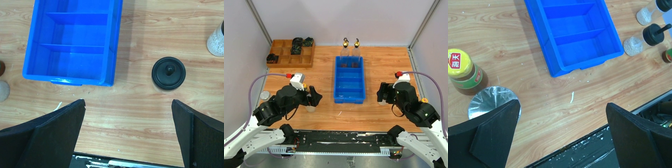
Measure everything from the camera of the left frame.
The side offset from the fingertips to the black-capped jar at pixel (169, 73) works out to 6.8 cm right.
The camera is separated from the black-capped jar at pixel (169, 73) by 26.3 cm.
